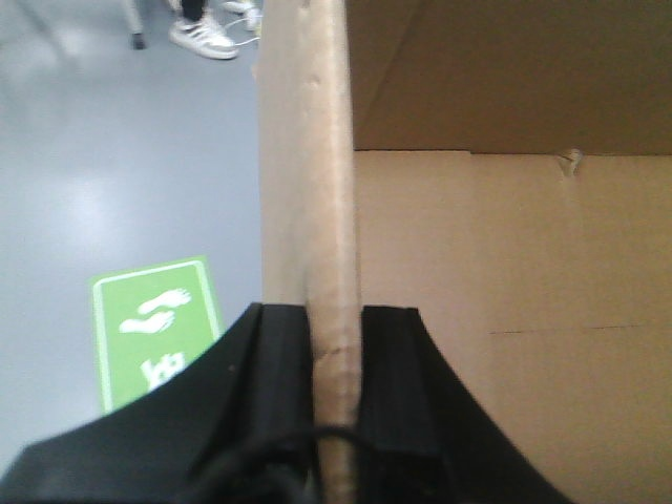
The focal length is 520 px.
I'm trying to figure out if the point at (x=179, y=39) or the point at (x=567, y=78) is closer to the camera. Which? point at (x=567, y=78)
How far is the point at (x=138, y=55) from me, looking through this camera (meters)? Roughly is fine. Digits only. 2.0
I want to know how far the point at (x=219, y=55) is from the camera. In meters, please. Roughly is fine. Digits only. 2.0
